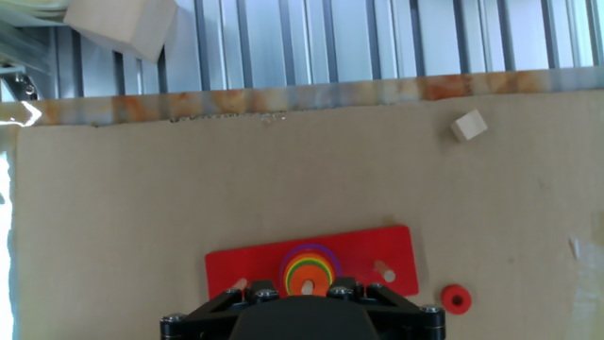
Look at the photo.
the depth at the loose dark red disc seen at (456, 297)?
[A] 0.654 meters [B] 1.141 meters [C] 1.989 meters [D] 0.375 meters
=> [D] 0.375 meters
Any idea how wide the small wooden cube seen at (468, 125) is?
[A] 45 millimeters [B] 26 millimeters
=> [B] 26 millimeters
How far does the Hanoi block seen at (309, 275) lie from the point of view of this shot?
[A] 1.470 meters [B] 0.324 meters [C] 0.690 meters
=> [B] 0.324 meters
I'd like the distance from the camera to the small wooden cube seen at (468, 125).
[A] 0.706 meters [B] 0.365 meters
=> [B] 0.365 meters
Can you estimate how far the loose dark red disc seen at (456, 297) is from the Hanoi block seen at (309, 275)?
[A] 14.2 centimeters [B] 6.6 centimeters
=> [A] 14.2 centimeters
